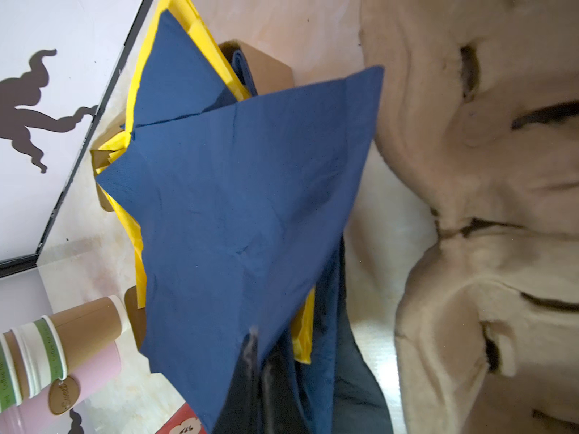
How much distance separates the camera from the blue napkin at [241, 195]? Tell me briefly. The camera sees the blue napkin at [241, 195] at a depth of 127 mm.
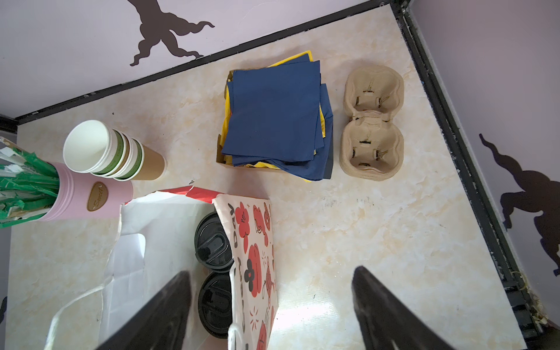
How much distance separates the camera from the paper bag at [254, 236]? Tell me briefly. The camera sees the paper bag at [254, 236] at a depth of 266 mm.
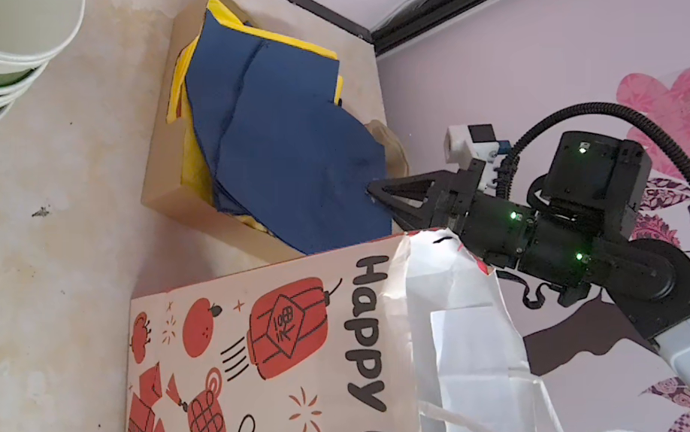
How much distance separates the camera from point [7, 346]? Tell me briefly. The camera sees point [7, 346] at a depth of 306 mm.
